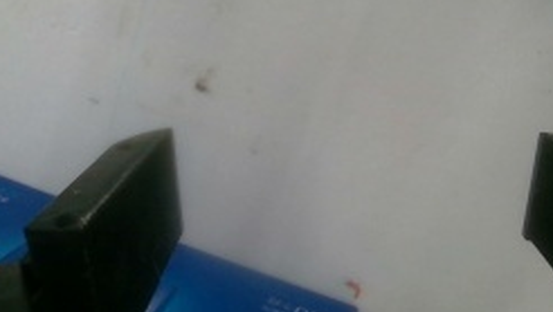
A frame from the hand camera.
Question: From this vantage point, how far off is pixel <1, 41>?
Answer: approx. 25.9 cm

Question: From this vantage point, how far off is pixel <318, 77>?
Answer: approx. 24.6 cm

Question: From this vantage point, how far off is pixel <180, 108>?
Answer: approx. 25.6 cm

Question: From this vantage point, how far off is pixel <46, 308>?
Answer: approx. 7.7 cm

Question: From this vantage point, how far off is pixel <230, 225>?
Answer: approx. 26.6 cm

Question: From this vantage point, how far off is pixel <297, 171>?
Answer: approx. 25.7 cm

